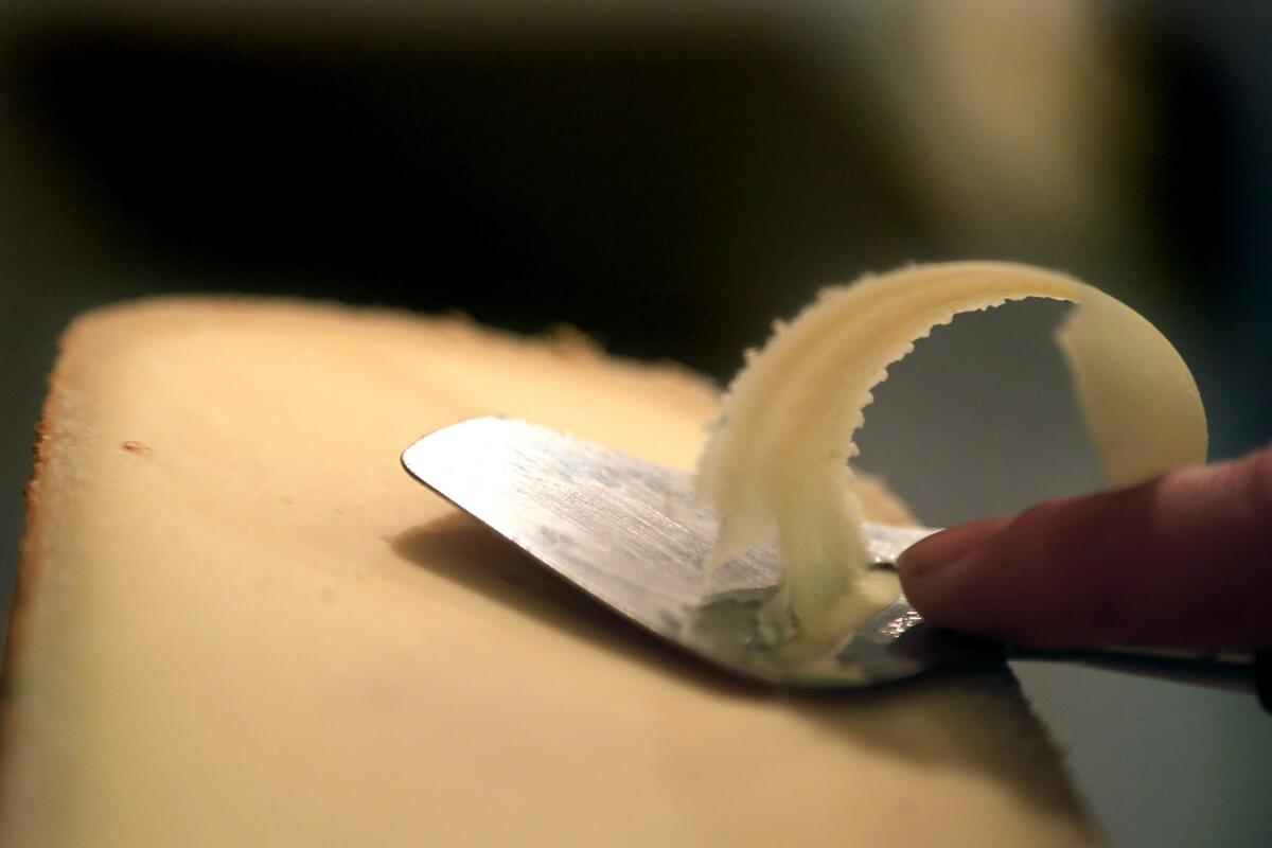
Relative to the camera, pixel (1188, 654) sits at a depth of 16 centimeters.
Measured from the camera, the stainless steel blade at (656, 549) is 17 centimeters away.
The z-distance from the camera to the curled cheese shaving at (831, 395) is 17 centimeters.
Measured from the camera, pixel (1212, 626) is 15 centimeters away.
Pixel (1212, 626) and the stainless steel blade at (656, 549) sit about 5 centimeters from each other.
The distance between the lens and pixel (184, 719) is 15 centimeters.
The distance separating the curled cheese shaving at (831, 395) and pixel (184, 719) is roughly 7 centimeters.
